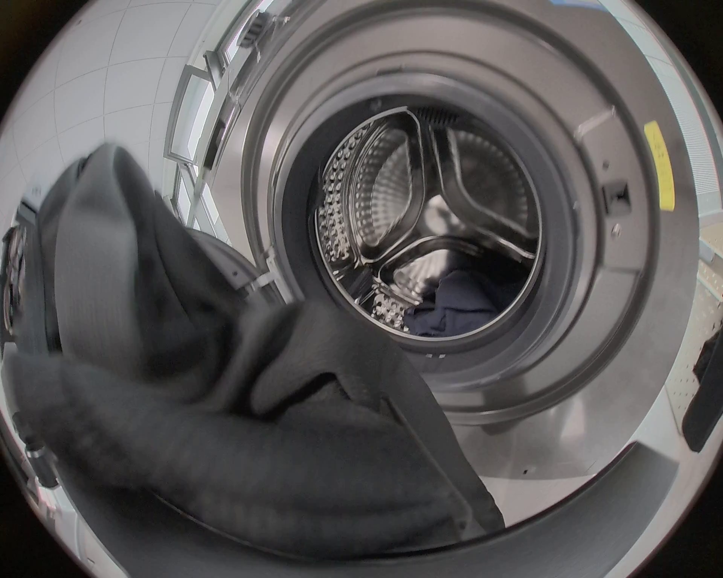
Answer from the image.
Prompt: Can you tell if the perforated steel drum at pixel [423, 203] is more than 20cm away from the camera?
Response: Yep.

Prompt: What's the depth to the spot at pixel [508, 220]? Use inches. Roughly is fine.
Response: Approximately 13in.

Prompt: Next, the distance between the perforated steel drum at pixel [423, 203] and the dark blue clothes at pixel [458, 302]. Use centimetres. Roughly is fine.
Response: Approximately 22cm.

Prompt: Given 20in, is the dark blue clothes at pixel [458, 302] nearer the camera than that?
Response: Yep.

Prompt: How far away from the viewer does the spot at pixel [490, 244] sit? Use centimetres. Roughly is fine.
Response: Approximately 35cm.

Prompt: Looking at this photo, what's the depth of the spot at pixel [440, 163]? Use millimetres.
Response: Approximately 329mm.

